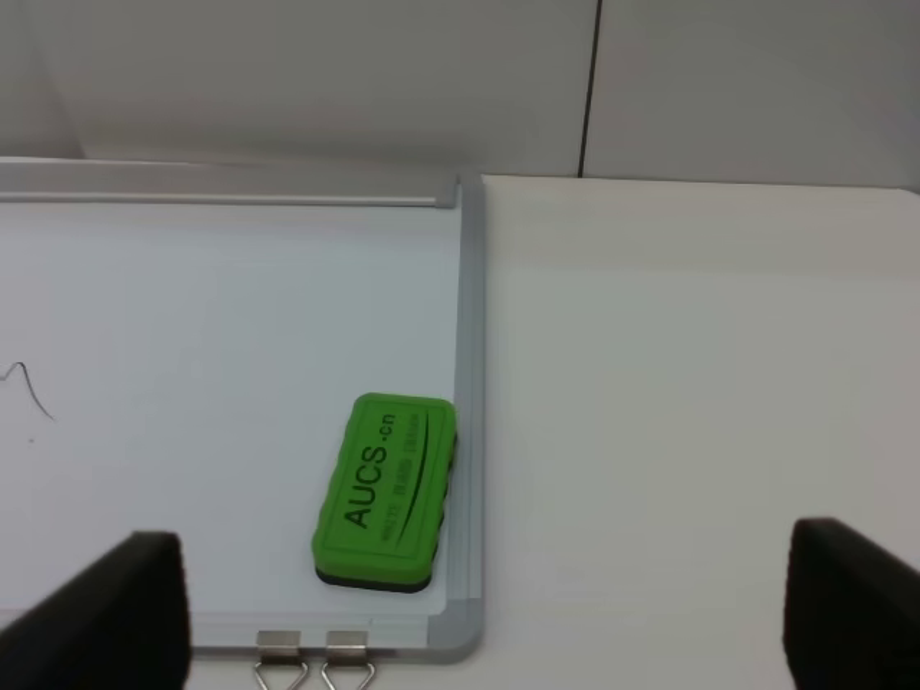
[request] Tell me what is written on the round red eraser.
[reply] The eraser is actually rectangular and green, and it has "AUCS.cn" written on it.
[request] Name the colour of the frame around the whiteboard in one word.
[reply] Grey
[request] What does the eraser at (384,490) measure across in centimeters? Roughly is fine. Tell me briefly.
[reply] Just about 6 cm.
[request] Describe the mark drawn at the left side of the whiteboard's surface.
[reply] It is a thin, dark, bent line.
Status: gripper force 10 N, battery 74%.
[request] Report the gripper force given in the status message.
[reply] The gripper force is 10 N.
